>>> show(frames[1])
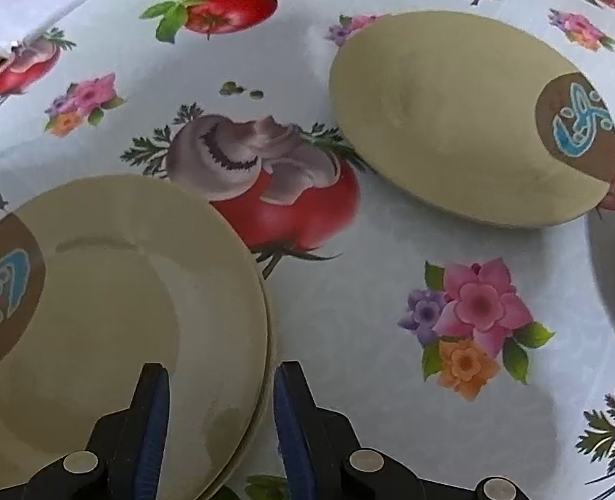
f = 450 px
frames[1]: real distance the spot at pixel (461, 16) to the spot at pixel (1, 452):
31.7 centimetres
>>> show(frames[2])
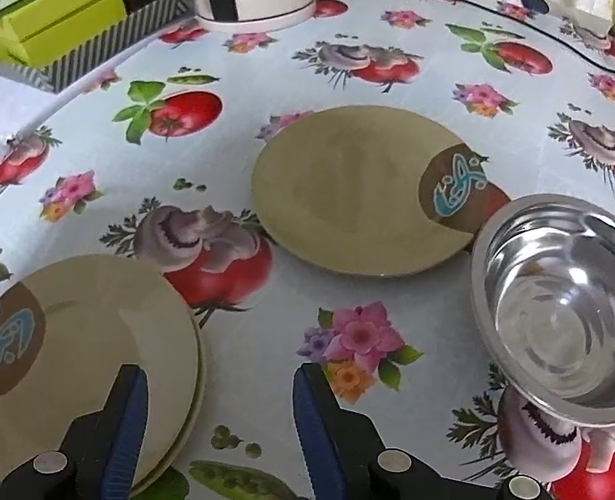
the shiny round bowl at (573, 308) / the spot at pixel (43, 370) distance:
30.5 centimetres
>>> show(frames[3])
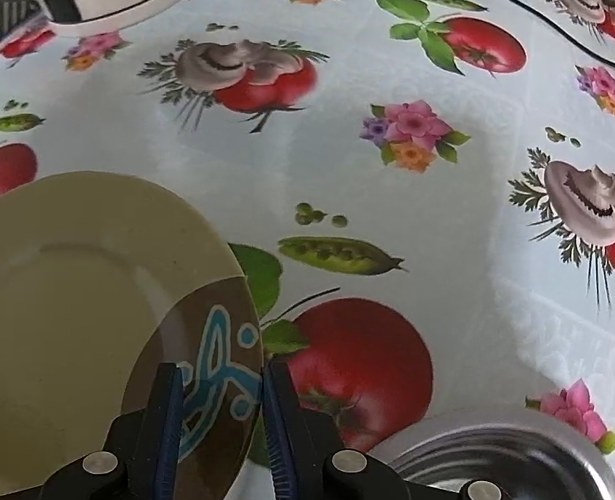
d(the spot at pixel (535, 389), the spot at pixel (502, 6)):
30.2 centimetres
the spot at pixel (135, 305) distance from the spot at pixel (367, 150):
14.9 centimetres
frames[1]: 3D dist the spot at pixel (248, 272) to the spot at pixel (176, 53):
17.6 centimetres
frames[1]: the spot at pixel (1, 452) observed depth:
13.0 centimetres
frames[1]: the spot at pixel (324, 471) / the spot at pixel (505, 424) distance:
9.7 centimetres
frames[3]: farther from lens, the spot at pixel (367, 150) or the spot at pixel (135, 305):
the spot at pixel (367, 150)
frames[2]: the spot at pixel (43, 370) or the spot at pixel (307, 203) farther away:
the spot at pixel (307, 203)
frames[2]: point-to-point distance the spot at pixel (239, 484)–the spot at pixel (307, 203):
16.6 centimetres
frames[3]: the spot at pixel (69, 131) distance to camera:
25.1 centimetres
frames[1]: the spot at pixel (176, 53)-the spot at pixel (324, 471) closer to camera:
the spot at pixel (324, 471)
